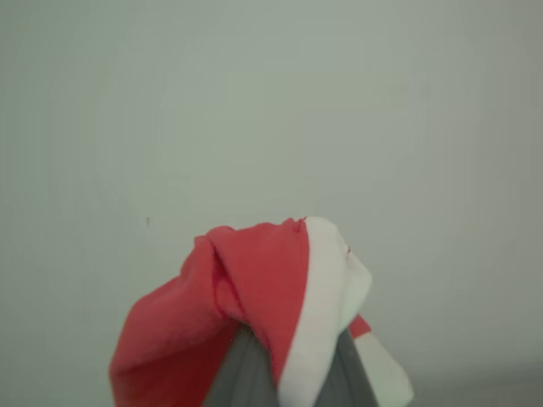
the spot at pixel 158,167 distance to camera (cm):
43
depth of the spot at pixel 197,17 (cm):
40
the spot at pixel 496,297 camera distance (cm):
49
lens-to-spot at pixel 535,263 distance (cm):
49
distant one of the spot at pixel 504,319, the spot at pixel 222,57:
spot at pixel 504,319
